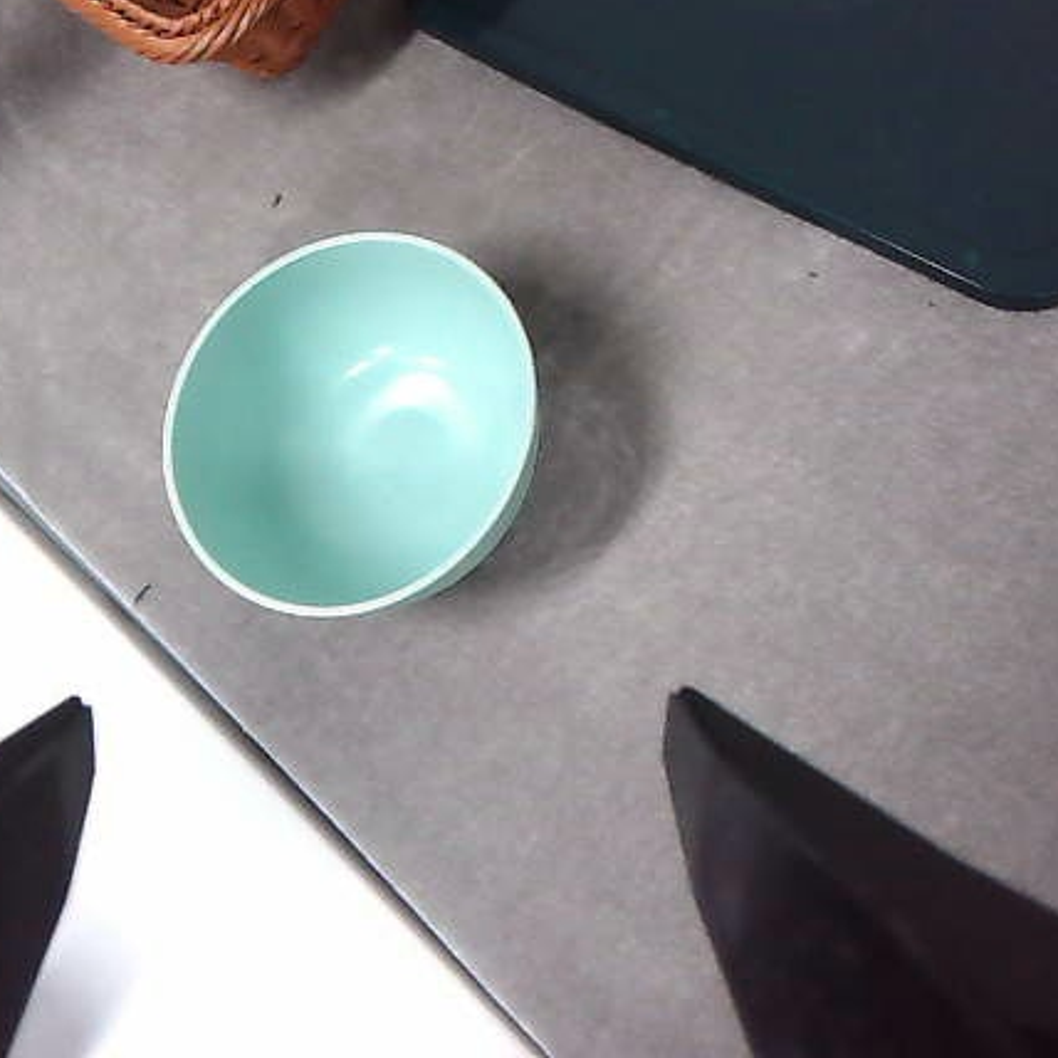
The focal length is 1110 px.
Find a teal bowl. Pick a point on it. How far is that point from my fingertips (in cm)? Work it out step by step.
Where the fingertips would meet: at (387, 729), depth ~ 12.3 cm
Teal bowl: at (352, 423), depth ~ 38.3 cm
Ahead = object depth - fingertip depth = 38.3 - 12.3 = 26.0 cm
Right of the fingertips ~ -1.0 cm
Down from the fingertips ~ -4.3 cm
Total distance = sqrt(ahead**2 + right**2 + down**2) = sqrt(26.0**2 + (-1.0)**2 + (-4.3)**2) = 26.4 cm
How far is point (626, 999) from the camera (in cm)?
30.5
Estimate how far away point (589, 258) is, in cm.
37.4
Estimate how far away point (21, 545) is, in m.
0.42
